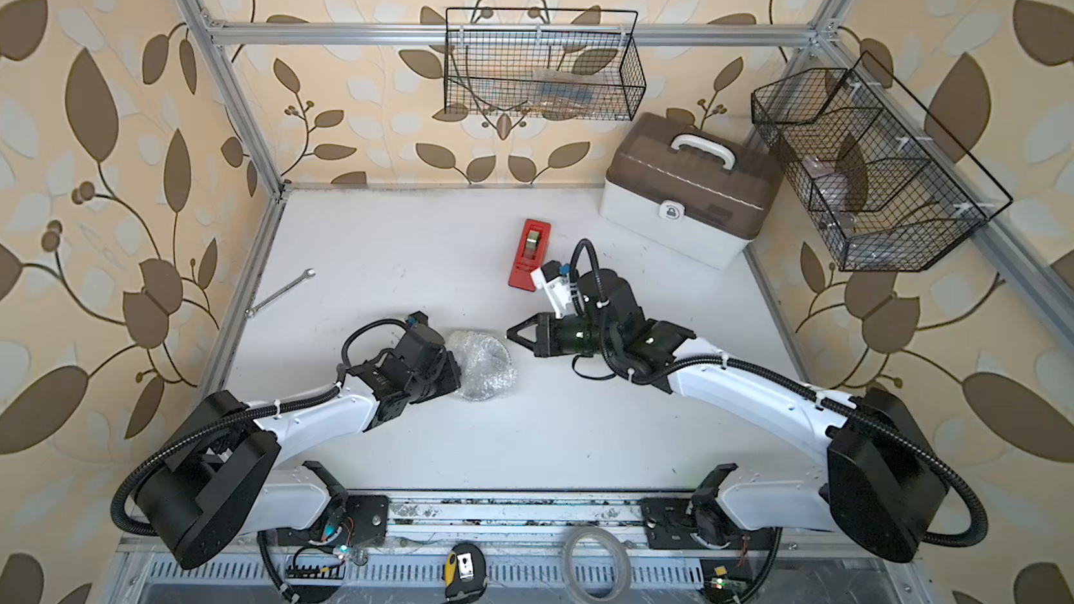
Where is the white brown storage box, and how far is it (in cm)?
(702, 197), 92.7 cm
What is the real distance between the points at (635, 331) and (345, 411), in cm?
38.6
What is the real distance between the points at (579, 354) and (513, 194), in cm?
59.3
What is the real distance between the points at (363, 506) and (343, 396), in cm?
30.6
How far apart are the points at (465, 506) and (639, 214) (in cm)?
65.9
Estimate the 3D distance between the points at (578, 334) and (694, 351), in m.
0.161
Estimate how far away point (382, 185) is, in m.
1.259
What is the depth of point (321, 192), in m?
1.222
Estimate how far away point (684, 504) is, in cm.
76.5
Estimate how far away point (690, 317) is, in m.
0.983
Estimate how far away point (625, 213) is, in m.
1.034
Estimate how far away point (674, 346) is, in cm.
59.4
